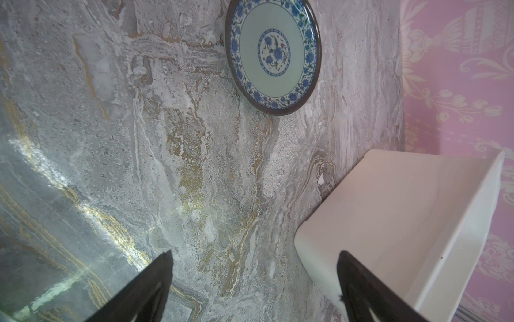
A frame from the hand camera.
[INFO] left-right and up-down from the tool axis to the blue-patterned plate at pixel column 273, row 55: right 2.9 cm, up 9.4 cm
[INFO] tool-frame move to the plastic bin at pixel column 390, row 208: right 20.8 cm, down 9.9 cm, forward 14.9 cm
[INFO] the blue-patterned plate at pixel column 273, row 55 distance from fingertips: 23.7 cm
